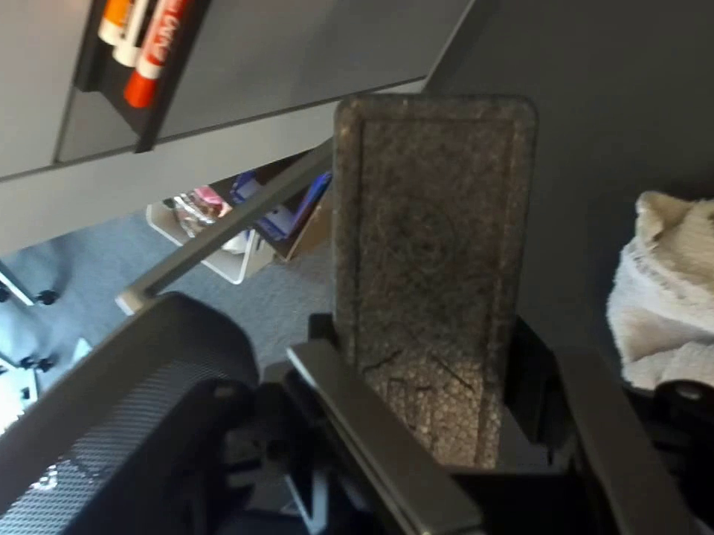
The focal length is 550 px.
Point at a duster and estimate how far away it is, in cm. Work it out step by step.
Pixel: (429, 230)
Edge pixels: (336, 274), (518, 283)
Span in the image = sqrt((518 - 336)^2 + (283 - 274)^2) = 182 px
True span ≈ 4.9 cm
Depth = focal length * true span / span in the image = 550 * 4.9 / 182 = 14.8 cm
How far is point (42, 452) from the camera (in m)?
0.21
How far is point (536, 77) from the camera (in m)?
0.37
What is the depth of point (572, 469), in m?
0.10
